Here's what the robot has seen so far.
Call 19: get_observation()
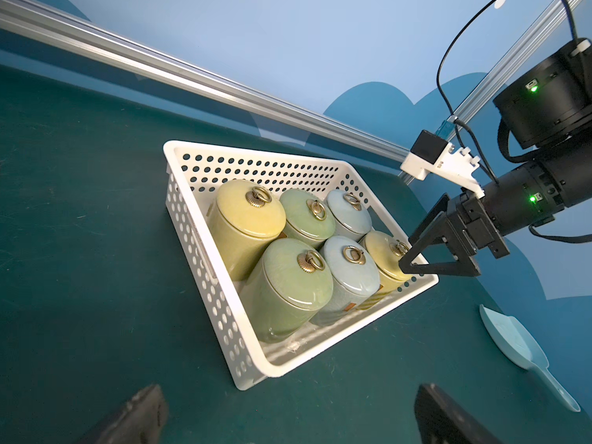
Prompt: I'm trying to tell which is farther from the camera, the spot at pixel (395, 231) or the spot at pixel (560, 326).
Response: the spot at pixel (560, 326)

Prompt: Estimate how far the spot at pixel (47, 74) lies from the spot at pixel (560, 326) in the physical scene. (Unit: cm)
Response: 102 centimeters

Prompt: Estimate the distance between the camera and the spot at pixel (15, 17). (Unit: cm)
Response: 30 centimeters

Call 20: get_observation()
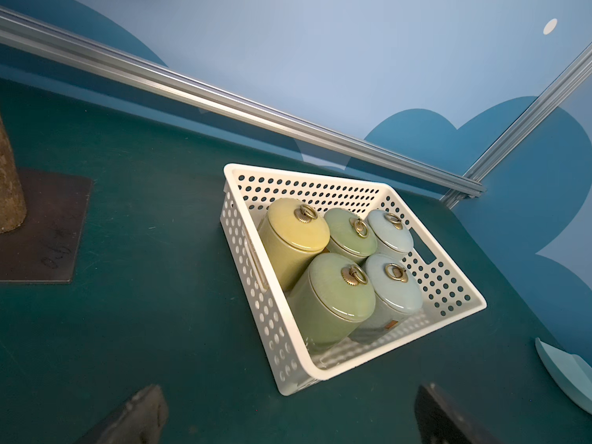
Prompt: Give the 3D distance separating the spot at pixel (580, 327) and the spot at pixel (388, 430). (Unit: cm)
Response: 59 centimeters

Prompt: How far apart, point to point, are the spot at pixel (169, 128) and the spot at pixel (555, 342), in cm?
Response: 88 centimeters

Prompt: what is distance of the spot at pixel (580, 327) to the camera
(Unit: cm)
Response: 57 centimeters

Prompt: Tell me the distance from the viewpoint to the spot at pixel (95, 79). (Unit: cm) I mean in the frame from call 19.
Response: 39 centimeters

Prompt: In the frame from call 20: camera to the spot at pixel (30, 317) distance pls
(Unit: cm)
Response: 20 centimeters

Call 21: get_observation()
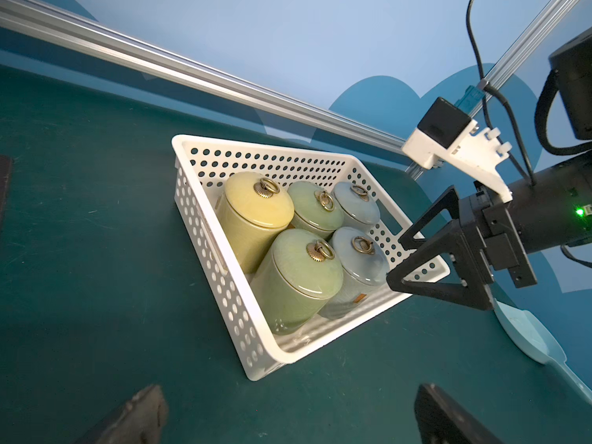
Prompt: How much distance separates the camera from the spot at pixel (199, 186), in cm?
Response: 25 centimeters

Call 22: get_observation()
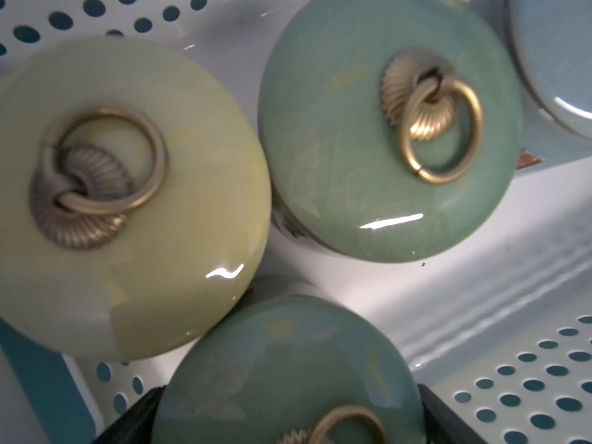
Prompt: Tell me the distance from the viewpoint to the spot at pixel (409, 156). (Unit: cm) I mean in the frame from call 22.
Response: 7 centimeters

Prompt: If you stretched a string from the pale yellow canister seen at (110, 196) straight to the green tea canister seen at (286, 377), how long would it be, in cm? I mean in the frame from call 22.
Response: 6 centimeters

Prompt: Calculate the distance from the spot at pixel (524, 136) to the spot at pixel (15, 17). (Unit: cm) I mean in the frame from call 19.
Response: 55 centimeters

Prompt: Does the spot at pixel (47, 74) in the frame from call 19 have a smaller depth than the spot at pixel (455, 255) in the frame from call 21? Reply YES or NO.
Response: NO

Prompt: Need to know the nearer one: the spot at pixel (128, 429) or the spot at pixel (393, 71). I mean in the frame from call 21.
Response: the spot at pixel (128, 429)

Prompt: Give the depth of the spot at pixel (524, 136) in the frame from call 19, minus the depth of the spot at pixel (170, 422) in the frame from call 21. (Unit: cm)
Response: 7 centimeters

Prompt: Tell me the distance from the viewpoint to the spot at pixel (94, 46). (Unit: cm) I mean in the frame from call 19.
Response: 34 centimeters

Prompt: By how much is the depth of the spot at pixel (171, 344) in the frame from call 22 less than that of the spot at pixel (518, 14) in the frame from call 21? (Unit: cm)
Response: 55 centimeters

